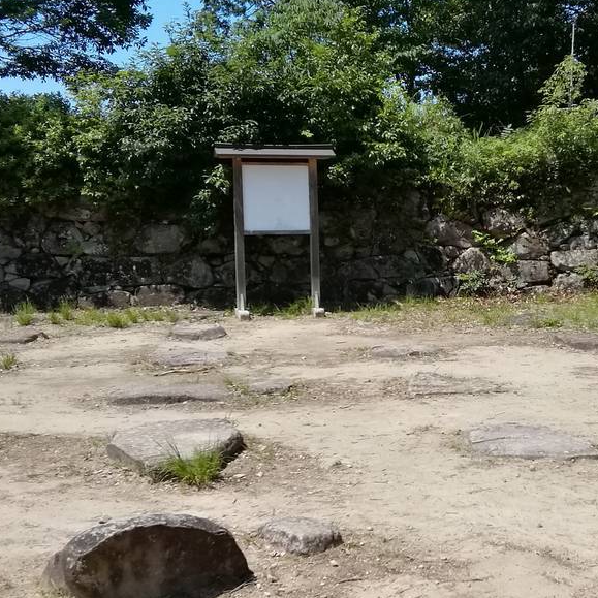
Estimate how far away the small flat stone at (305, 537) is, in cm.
405.1
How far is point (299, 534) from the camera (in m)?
4.014
